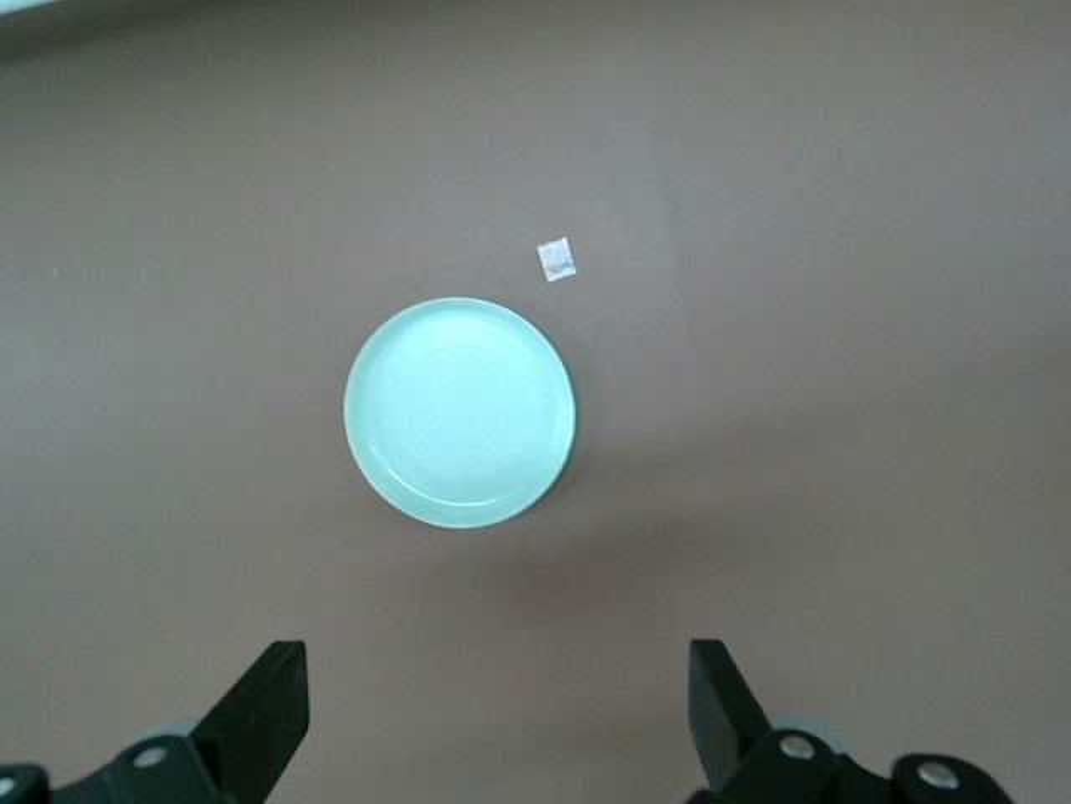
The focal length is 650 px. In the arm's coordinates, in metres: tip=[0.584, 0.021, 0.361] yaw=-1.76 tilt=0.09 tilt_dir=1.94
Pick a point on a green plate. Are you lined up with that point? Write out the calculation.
Green plate: pixel (459, 411)
Spot straight below the gripper: (561, 426)
Error right in the image ≈ -0.083 m
Error up in the image ≈ 0.013 m
Image right, in the arm's axes = (cos(yaw), sin(yaw)) = (cos(-1.76), sin(-1.76)) = (-0.188, -0.982)
Image up, in the arm's axes = (-sin(yaw), cos(yaw)) = (0.982, -0.188)
Move = error right × image right + error up × image up = -0.083 × (-0.188, -0.982) + 0.013 × (0.982, -0.188) = (0.028, 0.079) m
Goal = tip + move = (0.584, 0.021) + (0.028, 0.079) = (0.612, 0.100) m
Distance to move = √(0.028² + 0.079²) = 0.084 m
Lined up (within 0.02 m)? 0.084 ≥ 0.02, so no
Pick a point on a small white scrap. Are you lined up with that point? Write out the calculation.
Small white scrap: pixel (556, 255)
Spot straight below the gripper: (561, 426)
Error right in the image ≈ -0.003 m
Error up in the image ≈ 0.136 m
Image right, in the arm's axes = (cos(yaw), sin(yaw)) = (cos(-1.76), sin(-1.76)) = (-0.188, -0.982)
Image up, in the arm's axes = (-sin(yaw), cos(yaw)) = (0.982, -0.188)
Move = error right × image right + error up × image up = -0.003 × (-0.188, -0.982) + 0.136 × (0.982, -0.188) = (0.134, -0.023) m
Goal = tip + move = (0.584, 0.021) + (0.134, -0.023) = (0.718, -0.002) m
Distance to move = √(0.134² + (-0.023)²) = 0.136 m
Lined up (within 0.02 m)? 0.136 ≥ 0.02, so no
